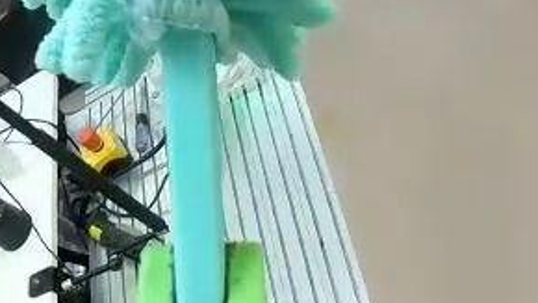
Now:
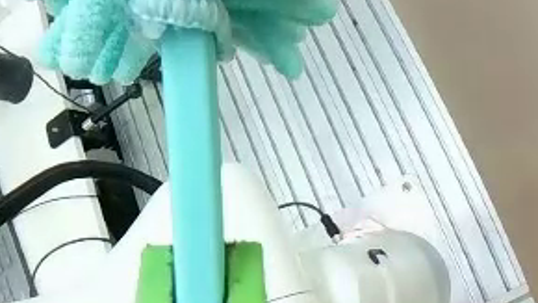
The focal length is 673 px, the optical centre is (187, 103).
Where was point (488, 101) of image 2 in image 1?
out of view
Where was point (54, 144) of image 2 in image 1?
[33, 293]
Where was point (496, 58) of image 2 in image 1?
[426, 284]
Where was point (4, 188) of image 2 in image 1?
out of view
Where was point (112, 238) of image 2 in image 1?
out of view
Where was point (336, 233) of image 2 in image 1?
out of view
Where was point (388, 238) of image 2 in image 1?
out of view
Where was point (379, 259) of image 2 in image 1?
out of view
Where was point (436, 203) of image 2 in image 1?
out of view
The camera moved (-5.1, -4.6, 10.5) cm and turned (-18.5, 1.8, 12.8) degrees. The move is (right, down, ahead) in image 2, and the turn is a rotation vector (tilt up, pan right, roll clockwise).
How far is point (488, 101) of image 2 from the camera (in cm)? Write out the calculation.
In image 1: out of view, so can't triangulate
Depth ≈ 61.3 cm
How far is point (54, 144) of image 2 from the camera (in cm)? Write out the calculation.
In image 1: (33, 293)
Lens distortion: too large to triangulate
Depth ≈ 102.4 cm
